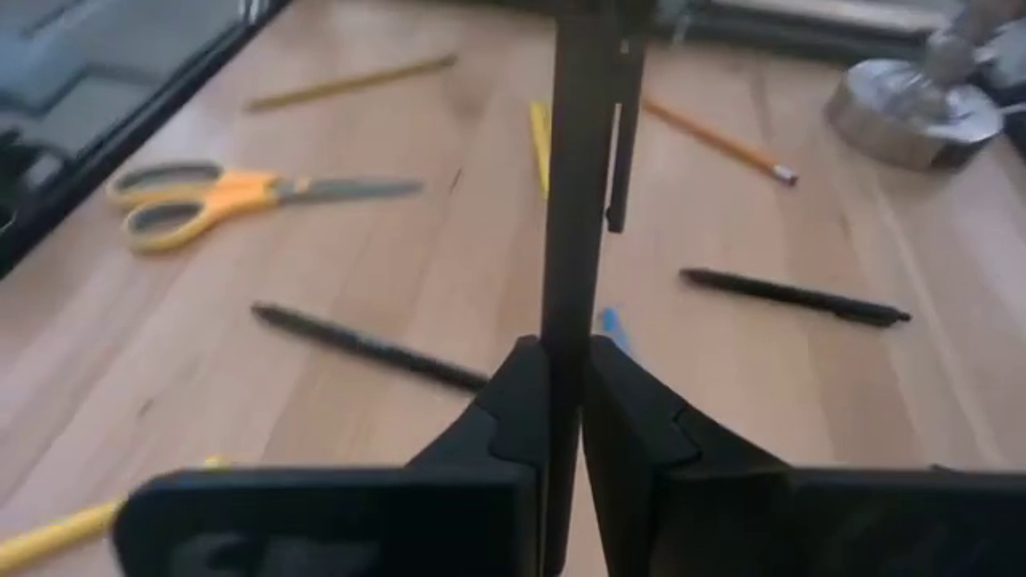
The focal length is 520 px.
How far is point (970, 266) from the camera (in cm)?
36.4
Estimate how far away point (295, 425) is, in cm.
23.4
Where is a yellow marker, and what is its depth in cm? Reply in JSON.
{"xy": [55, 542], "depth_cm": 18.6}
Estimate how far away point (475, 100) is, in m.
0.439
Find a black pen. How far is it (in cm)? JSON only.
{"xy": [860, 311], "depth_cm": 32.2}
